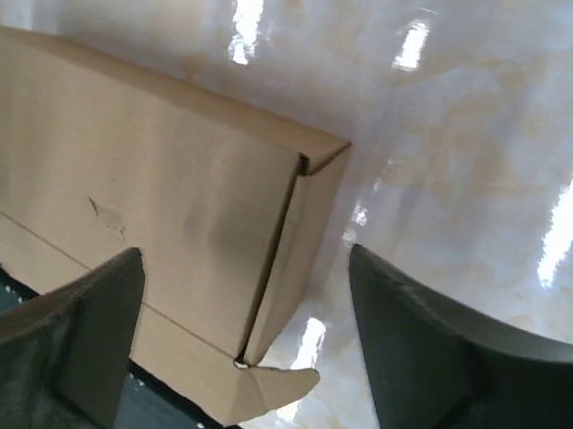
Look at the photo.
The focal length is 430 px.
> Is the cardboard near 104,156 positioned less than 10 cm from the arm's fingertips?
yes
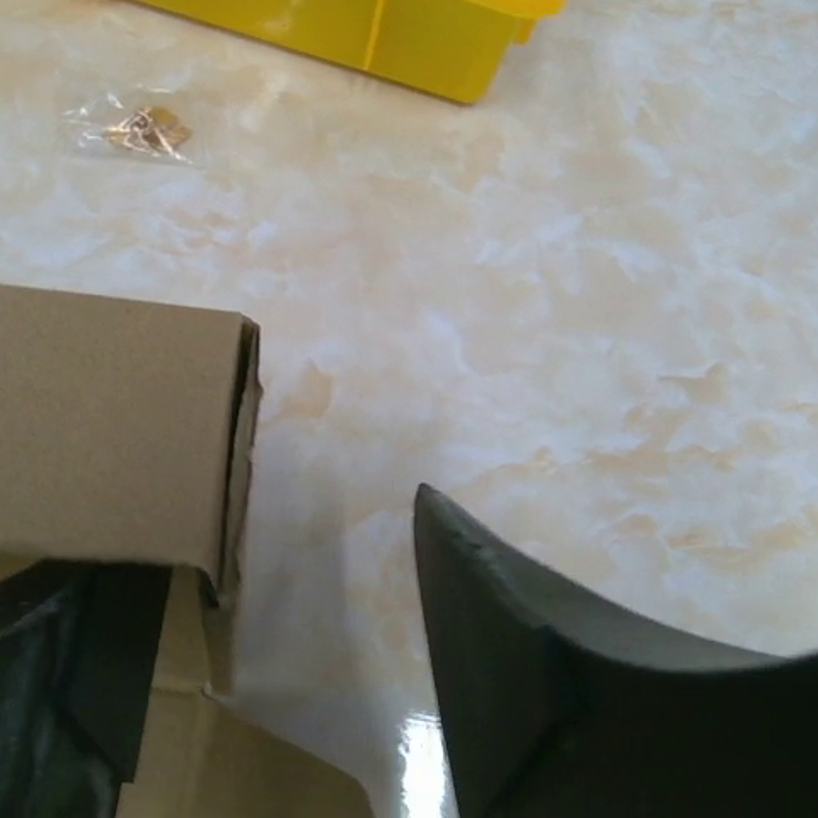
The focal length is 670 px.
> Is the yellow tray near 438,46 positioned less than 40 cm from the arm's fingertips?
yes
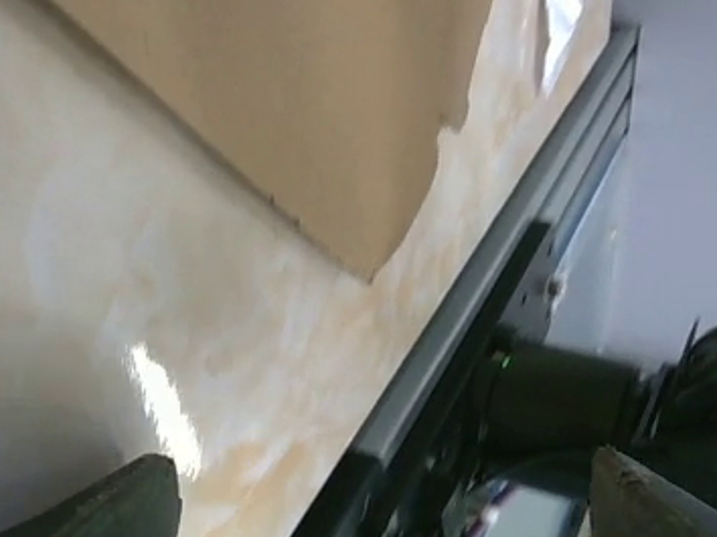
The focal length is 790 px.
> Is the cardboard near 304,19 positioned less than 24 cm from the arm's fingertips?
yes
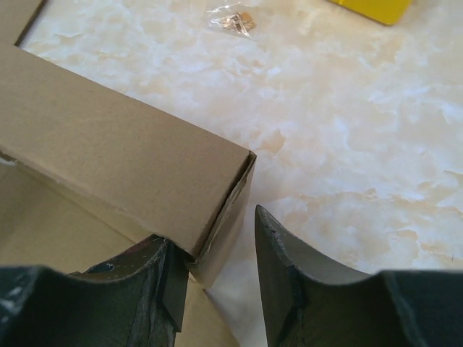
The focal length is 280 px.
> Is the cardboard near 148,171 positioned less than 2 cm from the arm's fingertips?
no
